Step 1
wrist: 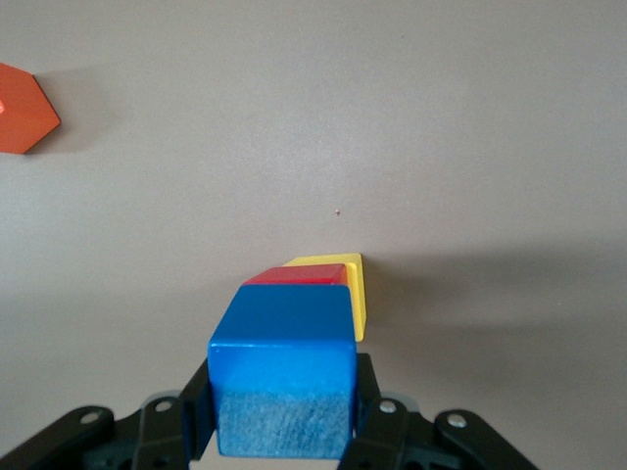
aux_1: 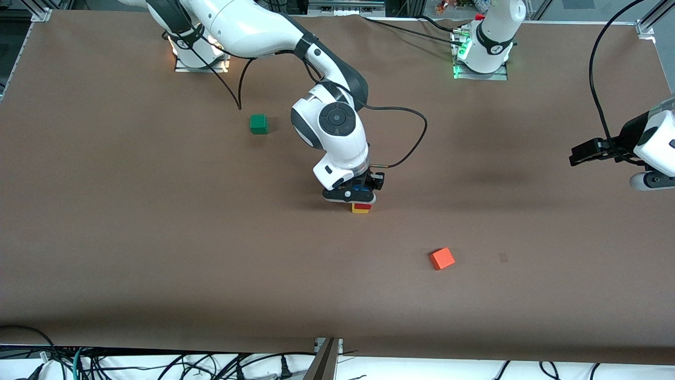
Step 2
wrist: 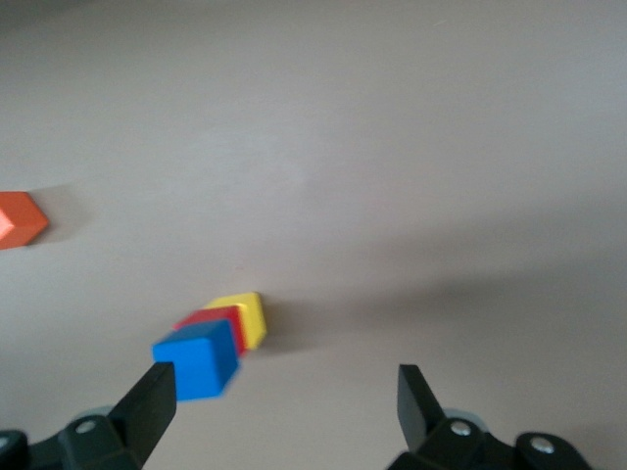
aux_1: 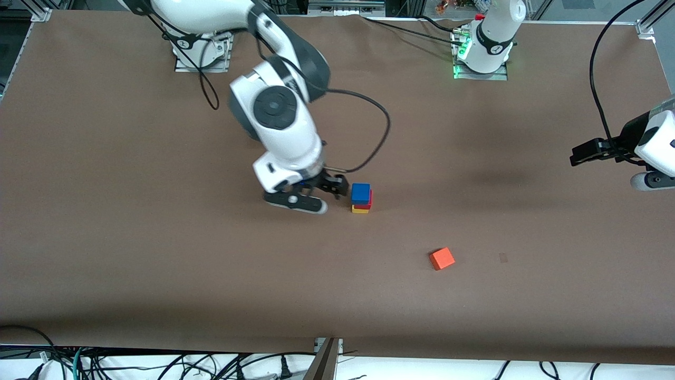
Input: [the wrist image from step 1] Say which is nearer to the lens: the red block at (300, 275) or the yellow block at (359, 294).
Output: the red block
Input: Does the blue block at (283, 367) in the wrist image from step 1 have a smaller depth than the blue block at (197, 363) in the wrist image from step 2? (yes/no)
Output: yes
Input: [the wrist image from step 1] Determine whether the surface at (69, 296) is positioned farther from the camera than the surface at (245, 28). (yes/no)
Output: yes
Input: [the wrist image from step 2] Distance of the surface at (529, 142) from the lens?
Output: 37.9 cm
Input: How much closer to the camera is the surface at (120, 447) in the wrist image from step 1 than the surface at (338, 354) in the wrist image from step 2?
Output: 32.7 cm
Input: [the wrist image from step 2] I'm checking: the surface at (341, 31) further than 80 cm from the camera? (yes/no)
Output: no
